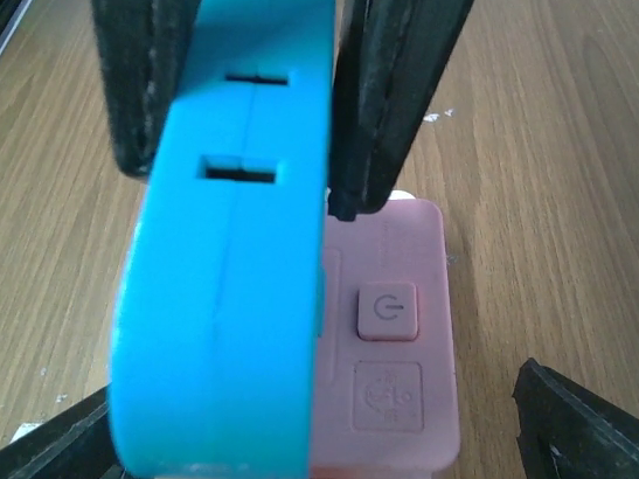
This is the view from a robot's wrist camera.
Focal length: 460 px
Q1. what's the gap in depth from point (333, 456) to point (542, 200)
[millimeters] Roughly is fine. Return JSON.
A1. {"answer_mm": 118}

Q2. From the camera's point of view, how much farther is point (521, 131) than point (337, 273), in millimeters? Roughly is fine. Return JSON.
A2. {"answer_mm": 122}

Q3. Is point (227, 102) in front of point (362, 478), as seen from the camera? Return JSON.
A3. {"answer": true}

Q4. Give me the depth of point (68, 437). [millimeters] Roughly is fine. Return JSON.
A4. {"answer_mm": 66}

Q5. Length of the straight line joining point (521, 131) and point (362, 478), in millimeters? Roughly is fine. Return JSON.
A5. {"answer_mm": 191}

